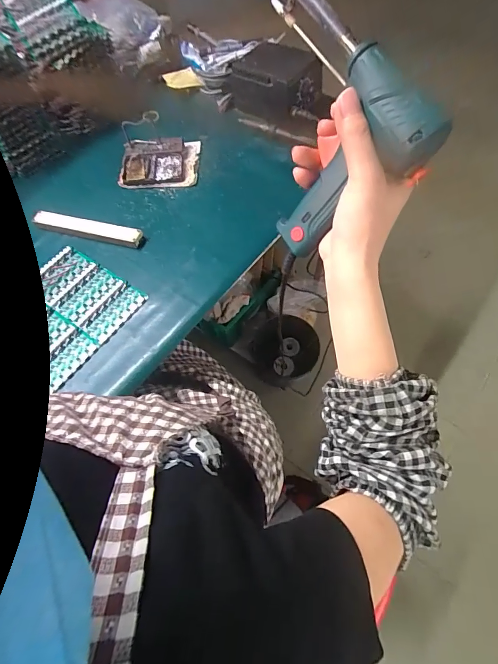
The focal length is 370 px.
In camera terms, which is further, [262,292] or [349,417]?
[262,292]

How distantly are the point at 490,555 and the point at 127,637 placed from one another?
4.058 feet

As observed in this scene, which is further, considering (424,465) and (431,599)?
(431,599)

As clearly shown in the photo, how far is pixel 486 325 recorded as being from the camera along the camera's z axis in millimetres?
1311

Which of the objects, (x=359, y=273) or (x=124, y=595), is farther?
(x=359, y=273)

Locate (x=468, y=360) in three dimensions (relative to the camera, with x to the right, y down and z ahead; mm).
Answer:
(733, 95, 1220)

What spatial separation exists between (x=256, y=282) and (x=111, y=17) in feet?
2.486

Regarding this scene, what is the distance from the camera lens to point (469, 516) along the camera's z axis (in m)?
1.046

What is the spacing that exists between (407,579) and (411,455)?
903mm

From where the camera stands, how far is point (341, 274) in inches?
11.47

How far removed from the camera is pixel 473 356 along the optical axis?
1227 millimetres

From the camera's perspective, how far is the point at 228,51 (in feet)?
2.415

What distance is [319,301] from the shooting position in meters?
1.210

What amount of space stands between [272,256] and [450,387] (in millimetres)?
722

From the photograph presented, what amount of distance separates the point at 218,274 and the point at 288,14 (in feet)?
1.127

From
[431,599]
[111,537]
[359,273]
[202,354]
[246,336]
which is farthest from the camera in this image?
[246,336]

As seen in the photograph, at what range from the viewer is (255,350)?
3.969 ft

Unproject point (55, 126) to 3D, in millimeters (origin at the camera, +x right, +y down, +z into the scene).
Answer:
(-374, -398, 706)

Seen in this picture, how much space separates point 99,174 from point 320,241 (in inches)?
23.70

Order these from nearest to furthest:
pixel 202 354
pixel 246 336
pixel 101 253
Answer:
1. pixel 101 253
2. pixel 202 354
3. pixel 246 336

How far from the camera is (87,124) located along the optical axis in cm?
72.9

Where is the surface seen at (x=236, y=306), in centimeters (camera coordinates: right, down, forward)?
(-3.9, -7.8, 112.5)

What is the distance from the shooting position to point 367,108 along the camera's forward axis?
0.830 ft
